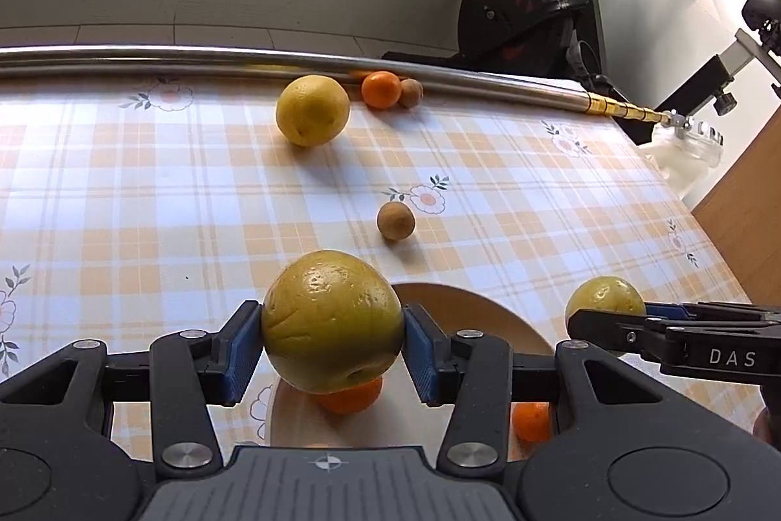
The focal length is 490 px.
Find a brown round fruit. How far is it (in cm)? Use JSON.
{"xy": [397, 220], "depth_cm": 33.3}
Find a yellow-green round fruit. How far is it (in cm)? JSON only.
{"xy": [605, 293], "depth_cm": 22.1}
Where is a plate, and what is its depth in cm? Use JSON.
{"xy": [397, 419], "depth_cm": 24.9}
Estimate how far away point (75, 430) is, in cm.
6.1
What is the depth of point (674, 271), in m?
0.41
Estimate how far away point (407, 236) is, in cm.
33.9
